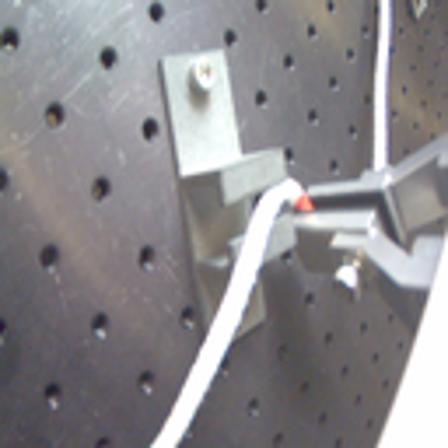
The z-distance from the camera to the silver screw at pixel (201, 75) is 13.4cm.
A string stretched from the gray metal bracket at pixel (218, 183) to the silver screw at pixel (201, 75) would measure 3.9cm.
